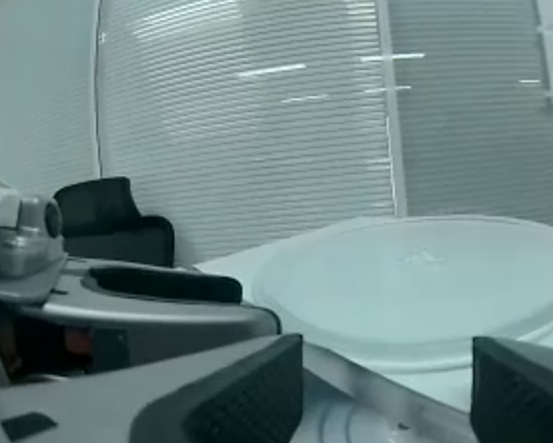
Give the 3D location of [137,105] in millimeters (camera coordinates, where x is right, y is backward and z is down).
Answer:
(-489, -1022, -375)

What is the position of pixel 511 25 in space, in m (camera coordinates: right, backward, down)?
(0.684, -0.628, -0.620)

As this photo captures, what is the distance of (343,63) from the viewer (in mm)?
815

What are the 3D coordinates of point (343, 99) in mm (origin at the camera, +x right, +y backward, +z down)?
(182, -837, -358)

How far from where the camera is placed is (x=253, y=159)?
3.094 feet

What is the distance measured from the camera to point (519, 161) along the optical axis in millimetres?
712

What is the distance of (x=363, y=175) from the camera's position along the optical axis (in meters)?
0.865

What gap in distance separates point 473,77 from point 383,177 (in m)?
0.424

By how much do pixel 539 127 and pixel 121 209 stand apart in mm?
1360

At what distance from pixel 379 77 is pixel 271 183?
45.6 centimetres

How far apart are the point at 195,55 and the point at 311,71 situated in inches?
15.22

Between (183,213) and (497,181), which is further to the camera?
(183,213)

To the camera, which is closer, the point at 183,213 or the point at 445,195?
the point at 445,195

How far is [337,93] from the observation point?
83.7 centimetres

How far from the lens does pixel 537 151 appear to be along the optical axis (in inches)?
26.92

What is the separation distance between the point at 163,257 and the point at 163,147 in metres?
0.347

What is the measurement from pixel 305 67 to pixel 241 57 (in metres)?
0.206

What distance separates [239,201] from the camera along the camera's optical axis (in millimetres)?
980

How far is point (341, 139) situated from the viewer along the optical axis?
0.861 metres

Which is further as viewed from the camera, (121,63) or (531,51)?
(121,63)

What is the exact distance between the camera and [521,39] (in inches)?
24.66
